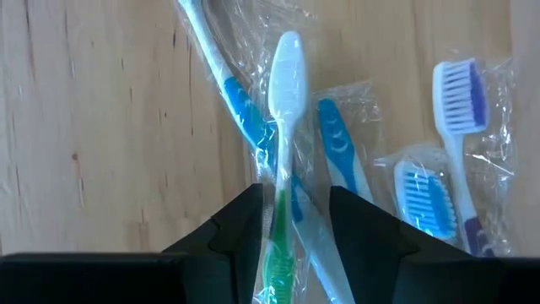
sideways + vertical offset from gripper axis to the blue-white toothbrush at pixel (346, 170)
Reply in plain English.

I'd say 2.0 centimetres to the right and 1.2 centimetres up.

